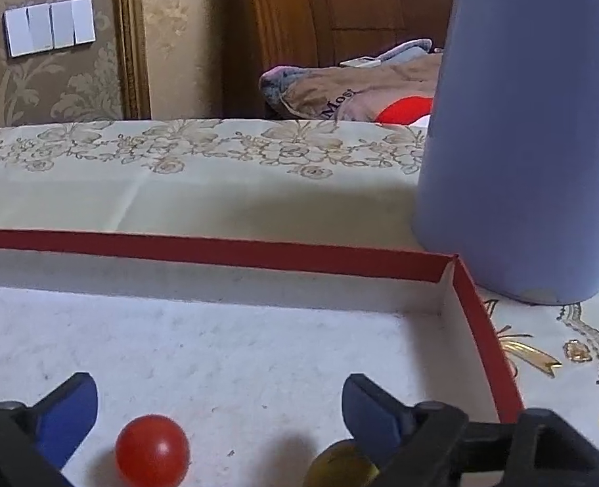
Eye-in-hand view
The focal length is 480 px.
Give the depth of pixel [330, 478] relative to the camera. (Unit: inches) A rough figure will do. Digits only.
Answer:
5
Taking depth into account, what's the distance between pixel [330, 478] and pixel [294, 290]? (Unit: inches) A rough figure will do. Digits only.
Answer:
4
How far do you reckon pixel [280, 114] is from pixel [223, 206]? (Unit: inches) A rough figure will do. Digits only.
Answer:
29
